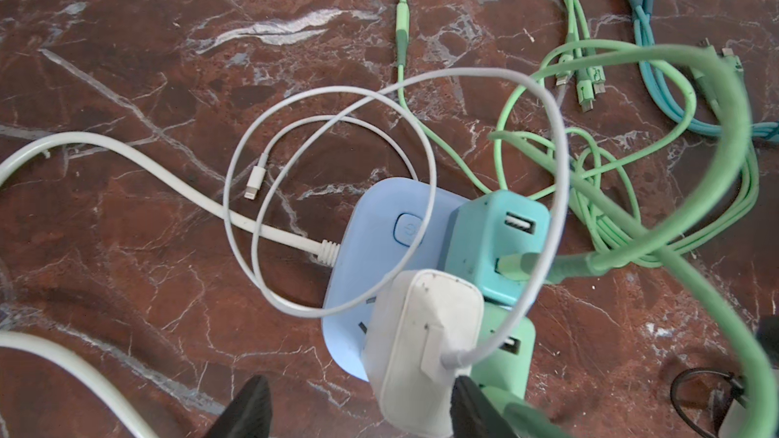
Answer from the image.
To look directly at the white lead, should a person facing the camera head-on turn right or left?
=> Right.
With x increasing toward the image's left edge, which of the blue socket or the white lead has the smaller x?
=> The blue socket.
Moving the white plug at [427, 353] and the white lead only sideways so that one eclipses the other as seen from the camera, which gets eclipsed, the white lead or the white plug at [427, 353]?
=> The white lead.
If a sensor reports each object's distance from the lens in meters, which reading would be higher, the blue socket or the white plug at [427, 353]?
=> The blue socket.
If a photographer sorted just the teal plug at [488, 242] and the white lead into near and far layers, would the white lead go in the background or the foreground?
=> The background.
